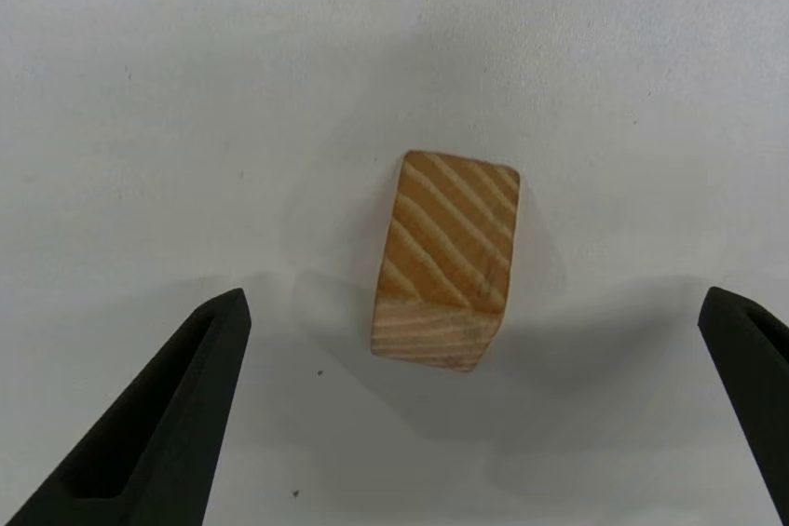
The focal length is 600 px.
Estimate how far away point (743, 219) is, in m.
0.133
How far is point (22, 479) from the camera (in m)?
0.157
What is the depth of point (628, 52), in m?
0.121
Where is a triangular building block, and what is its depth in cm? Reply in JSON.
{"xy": [443, 261], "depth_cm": 11.9}
